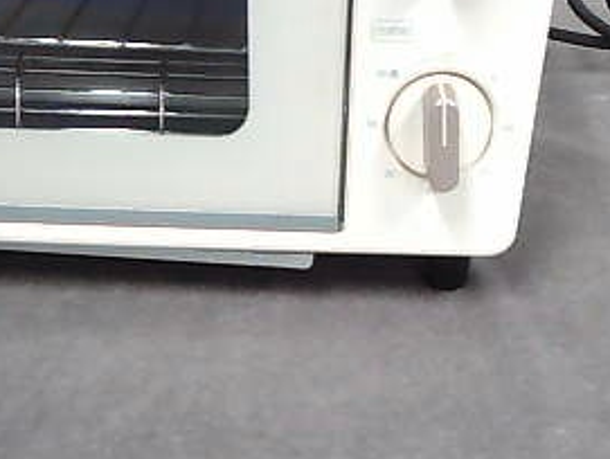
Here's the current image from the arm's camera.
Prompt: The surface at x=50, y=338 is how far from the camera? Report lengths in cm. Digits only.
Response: 37.1

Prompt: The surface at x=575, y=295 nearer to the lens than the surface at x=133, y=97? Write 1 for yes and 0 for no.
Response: 0

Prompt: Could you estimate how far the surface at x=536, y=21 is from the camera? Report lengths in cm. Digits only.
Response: 33.9

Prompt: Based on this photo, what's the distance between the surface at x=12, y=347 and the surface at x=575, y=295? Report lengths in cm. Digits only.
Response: 22.1

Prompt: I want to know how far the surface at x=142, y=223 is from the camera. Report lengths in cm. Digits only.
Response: 37.8

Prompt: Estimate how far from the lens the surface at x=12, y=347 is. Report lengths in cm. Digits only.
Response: 36.4

